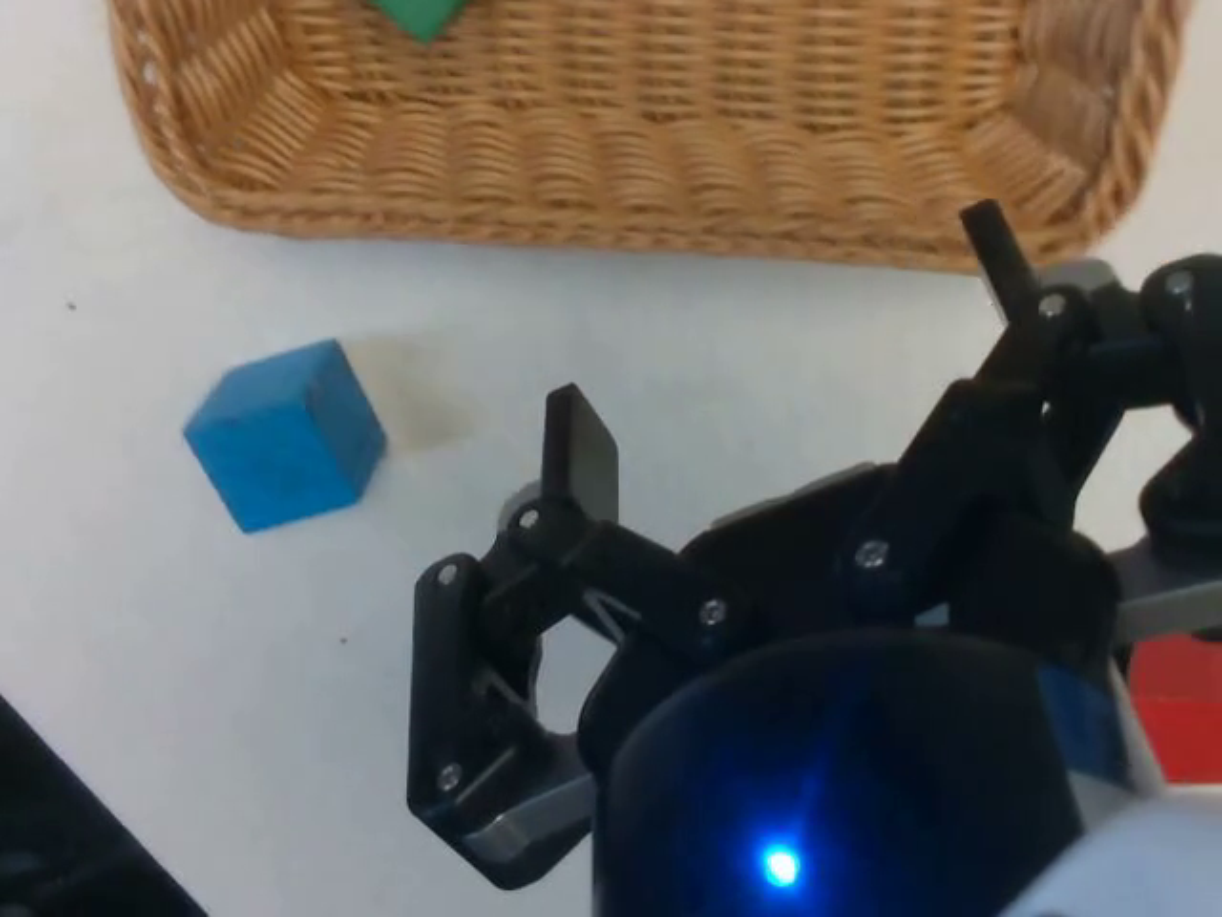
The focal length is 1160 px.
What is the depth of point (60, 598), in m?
0.530
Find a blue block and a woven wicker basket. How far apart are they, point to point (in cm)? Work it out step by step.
Blue block: pixel (287, 438), depth ≈ 41.7 cm
Woven wicker basket: pixel (808, 128), depth ≈ 38.2 cm
Offset across the image ≈ 20.7 cm
Depth offset = 41.7 - 38.2 = 3.5 cm
Straight-line distance = sqrt(offset across the image^2 + depth offset^2) = sqrt(20.7^2 + 3.5^2) = 21.0 cm
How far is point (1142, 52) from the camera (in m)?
0.317
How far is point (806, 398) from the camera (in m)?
0.454
